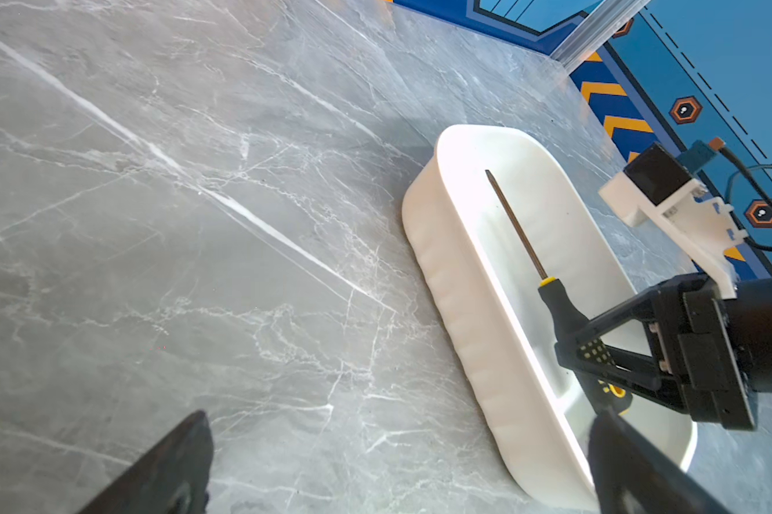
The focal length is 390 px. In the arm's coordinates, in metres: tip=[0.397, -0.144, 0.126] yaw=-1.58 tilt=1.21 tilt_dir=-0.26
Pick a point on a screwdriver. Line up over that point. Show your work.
Screwdriver: at (570, 320)
Where the gripper would land: (260, 486)
Error right in the picture ≈ 0.191 m
Error up in the picture ≈ 0.100 m
Picture right, in the arm's axes = (cos(yaw), sin(yaw)) = (cos(-1.58), sin(-1.58)) = (-0.009, -1.000)
Picture up, in the arm's axes = (-sin(yaw), cos(yaw)) = (1.000, -0.009)
Move = error right × picture right + error up × picture up = 0.191 × (-0.009, -1.000) + 0.100 × (1.000, -0.009) = (0.098, -0.192) m
Goal = tip + move = (0.397, -0.144) + (0.098, -0.192) = (0.495, -0.336) m
Distance to move = √(0.098² + (-0.192)²) = 0.216 m
Already lined up (within 0.02 m)? 0.216 ≥ 0.02, so no
